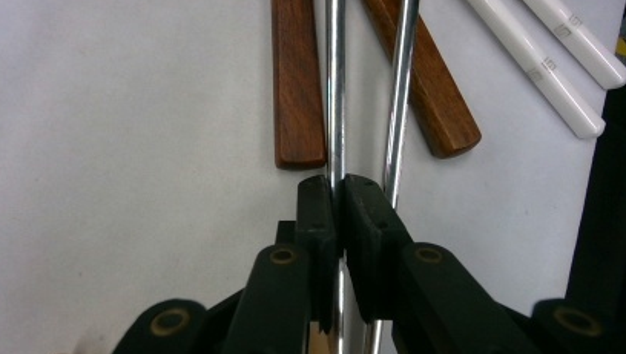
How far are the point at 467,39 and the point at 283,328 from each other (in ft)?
0.417

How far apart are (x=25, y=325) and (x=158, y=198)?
0.171 feet

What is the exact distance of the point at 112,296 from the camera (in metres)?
0.100

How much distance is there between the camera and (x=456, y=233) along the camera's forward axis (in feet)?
0.385

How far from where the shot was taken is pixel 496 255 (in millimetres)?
118

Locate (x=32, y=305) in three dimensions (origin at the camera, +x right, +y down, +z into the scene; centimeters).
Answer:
(-8.4, 3.8, 9.7)

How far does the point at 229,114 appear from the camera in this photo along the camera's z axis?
0.113 metres

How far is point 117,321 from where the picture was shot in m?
0.100

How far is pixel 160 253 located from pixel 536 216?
13.2cm

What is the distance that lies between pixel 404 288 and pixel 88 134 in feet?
0.346

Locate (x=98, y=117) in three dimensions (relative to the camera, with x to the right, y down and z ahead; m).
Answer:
(-0.070, -0.020, 0.107)

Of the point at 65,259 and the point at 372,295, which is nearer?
the point at 372,295

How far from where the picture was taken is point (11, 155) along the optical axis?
10.2 cm

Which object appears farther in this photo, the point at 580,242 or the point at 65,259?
the point at 580,242

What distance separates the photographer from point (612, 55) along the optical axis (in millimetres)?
129

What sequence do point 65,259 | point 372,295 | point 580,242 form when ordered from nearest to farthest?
point 372,295, point 65,259, point 580,242

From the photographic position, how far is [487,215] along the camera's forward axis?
0.120m

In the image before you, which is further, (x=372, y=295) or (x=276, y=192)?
(x=276, y=192)

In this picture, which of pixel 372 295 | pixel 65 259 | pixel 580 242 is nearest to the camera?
pixel 372 295

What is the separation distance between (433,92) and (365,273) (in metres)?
0.069

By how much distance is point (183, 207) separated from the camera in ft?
0.350

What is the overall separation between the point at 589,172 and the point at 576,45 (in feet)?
0.163

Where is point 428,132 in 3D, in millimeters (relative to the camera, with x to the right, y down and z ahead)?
(40, -15, 115)
